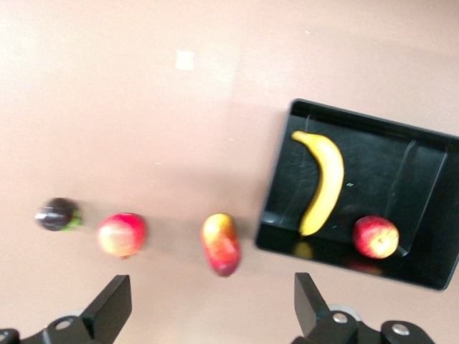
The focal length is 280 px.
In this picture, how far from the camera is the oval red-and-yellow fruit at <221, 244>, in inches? That's 19.6 in.
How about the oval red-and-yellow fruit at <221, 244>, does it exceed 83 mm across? nope
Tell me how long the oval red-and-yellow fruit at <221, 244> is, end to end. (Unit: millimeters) Looks like 117 mm.
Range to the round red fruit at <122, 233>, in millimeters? Somewhere near 496 mm.
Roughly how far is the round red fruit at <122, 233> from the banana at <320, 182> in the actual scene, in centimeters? Close to 37.2 cm.
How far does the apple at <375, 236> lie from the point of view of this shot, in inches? About 18.6 in from the camera.
